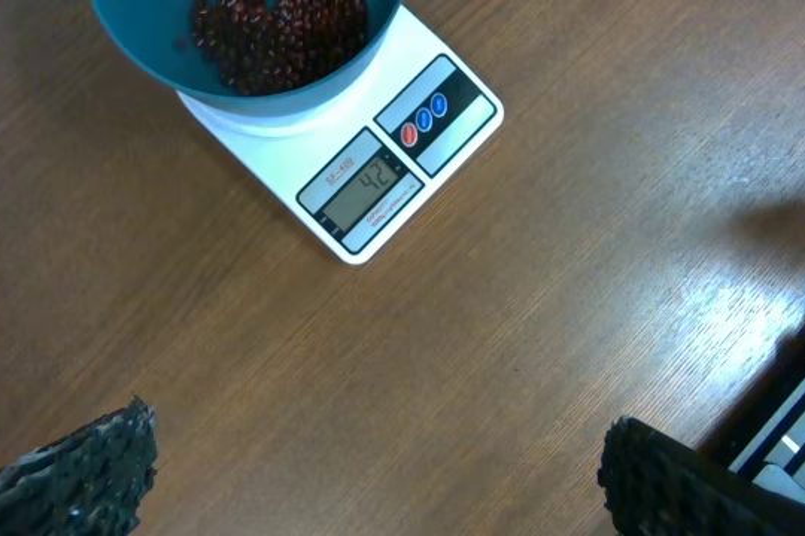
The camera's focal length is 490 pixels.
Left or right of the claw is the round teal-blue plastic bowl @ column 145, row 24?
From what I can see, left.
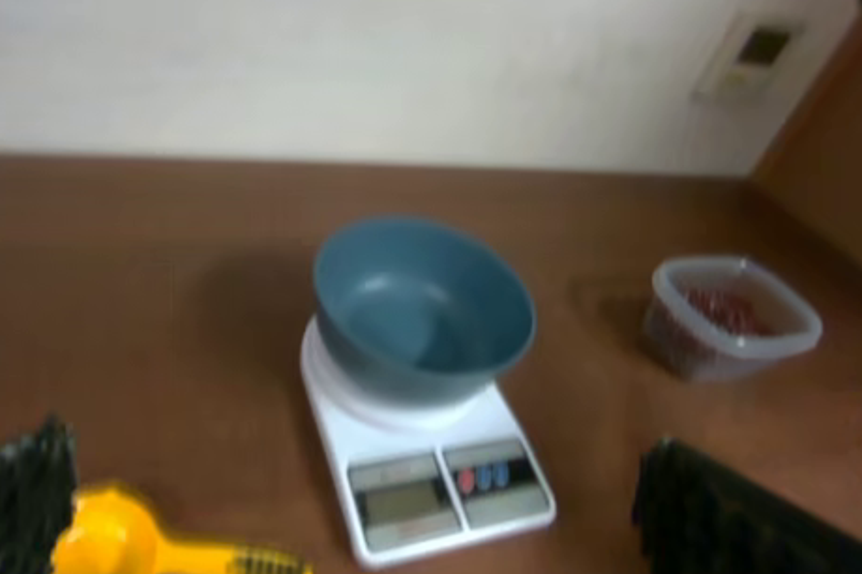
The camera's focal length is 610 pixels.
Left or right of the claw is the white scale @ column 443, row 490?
From what I can see, right.
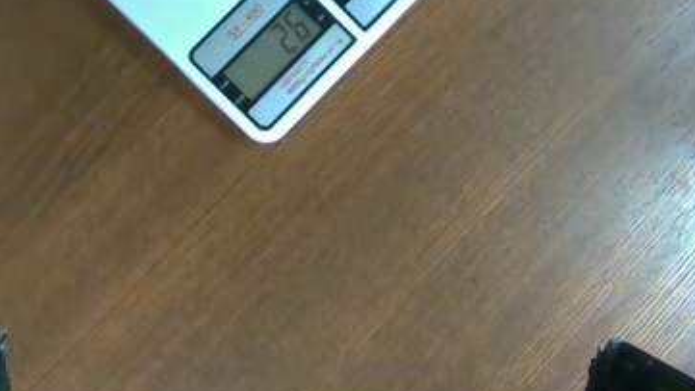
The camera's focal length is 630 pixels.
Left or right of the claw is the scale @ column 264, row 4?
From what I can see, left.
